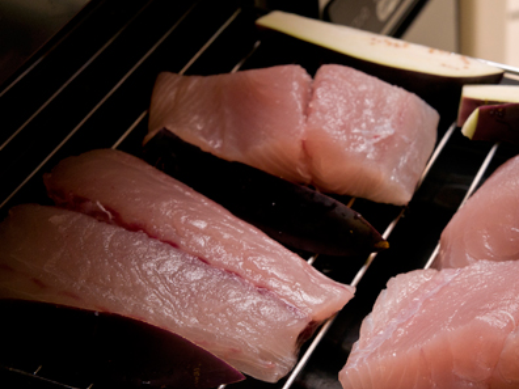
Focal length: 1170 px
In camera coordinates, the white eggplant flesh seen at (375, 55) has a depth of 0.536 metres.
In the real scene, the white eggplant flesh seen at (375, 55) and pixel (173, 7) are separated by 0.096 metres, point to point.
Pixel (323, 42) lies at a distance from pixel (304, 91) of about 0.037 metres.
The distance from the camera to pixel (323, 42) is 0.541 metres.
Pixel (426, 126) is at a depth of 0.512 metres.
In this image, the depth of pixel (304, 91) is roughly 0.515 metres.
